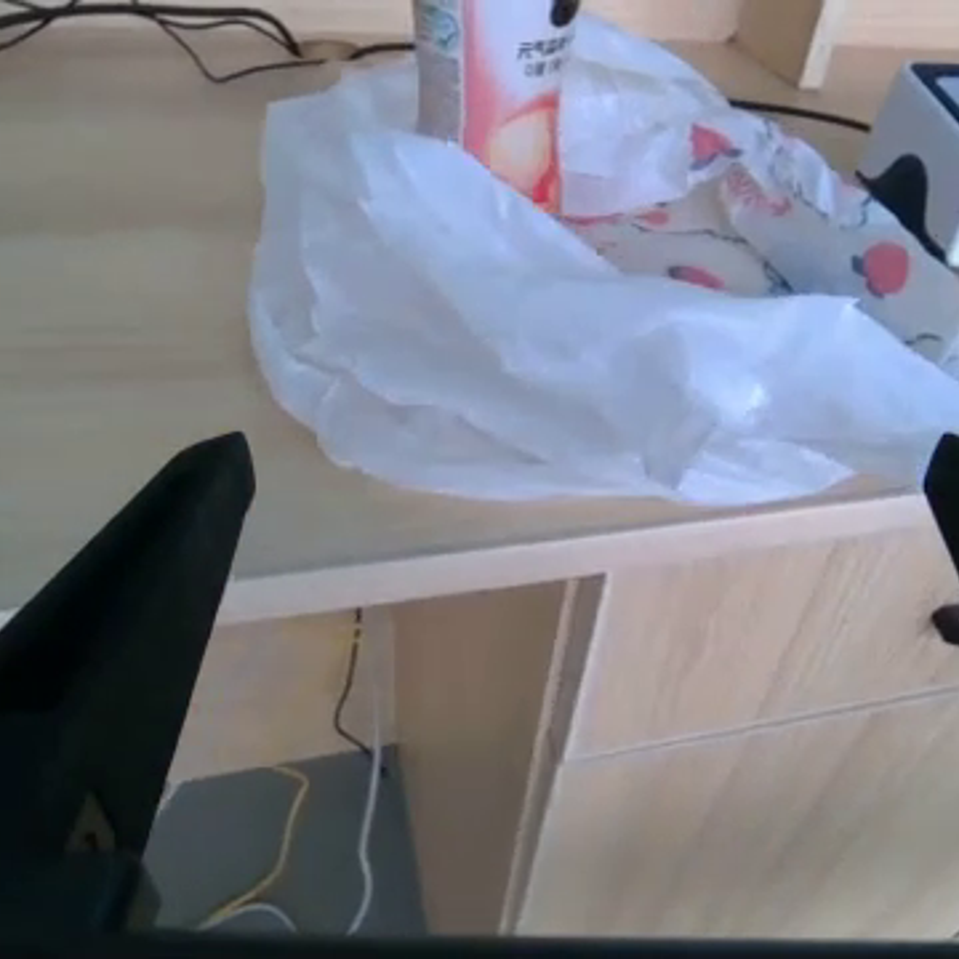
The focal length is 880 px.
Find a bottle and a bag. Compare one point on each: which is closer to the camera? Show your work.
Bottle: pixel (494, 43), depth ≈ 31.4 cm
Bag: pixel (688, 344), depth ≈ 21.7 cm
Comparison: 21.7 < 31.4
Closer: bag
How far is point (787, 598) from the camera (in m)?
0.35
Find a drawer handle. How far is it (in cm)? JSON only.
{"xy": [955, 630], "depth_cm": 39.6}
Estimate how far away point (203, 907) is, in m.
1.08
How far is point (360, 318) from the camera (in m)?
0.30
